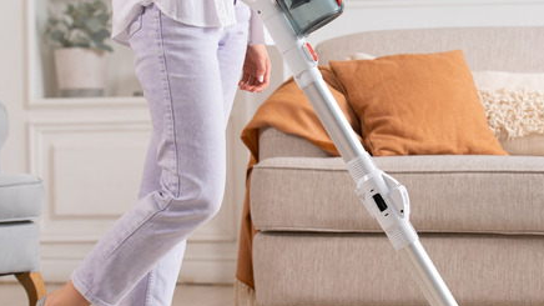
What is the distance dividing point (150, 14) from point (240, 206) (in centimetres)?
217

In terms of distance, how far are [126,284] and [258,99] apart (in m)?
2.10

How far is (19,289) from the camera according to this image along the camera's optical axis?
142 inches

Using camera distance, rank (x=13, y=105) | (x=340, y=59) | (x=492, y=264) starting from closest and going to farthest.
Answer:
(x=492, y=264) < (x=340, y=59) < (x=13, y=105)

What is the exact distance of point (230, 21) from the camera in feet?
5.24

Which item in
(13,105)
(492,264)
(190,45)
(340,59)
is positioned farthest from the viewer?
(13,105)

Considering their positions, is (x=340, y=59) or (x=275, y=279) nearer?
(x=275, y=279)

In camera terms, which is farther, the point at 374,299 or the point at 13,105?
the point at 13,105

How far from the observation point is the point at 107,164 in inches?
150

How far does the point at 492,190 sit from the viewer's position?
210cm

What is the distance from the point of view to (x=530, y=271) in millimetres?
2101

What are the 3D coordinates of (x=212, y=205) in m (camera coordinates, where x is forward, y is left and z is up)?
(1.55, 0.09, -0.08)

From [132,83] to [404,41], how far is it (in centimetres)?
150

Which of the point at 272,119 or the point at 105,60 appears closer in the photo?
the point at 272,119

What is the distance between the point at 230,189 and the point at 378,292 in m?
1.58

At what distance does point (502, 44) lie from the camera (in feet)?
9.26

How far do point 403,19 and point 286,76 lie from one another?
0.47 metres

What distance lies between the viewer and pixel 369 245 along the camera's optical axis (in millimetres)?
2180

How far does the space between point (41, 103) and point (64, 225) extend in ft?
1.56

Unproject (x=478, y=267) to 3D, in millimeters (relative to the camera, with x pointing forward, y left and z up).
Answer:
(2122, -443, -246)

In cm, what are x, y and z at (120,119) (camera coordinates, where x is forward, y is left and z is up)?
(380, 57, 13)

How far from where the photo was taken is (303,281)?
2203 mm

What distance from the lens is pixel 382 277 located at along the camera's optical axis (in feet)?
7.12
